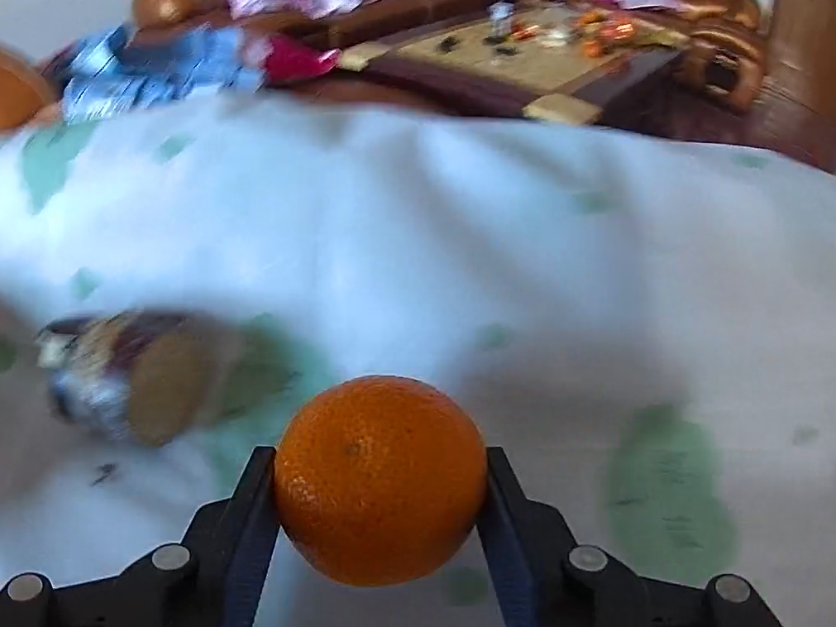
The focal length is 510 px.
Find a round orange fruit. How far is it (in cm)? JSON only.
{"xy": [379, 474], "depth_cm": 9.2}
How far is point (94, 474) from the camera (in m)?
0.140
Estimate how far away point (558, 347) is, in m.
0.137
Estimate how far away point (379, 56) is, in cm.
130.9
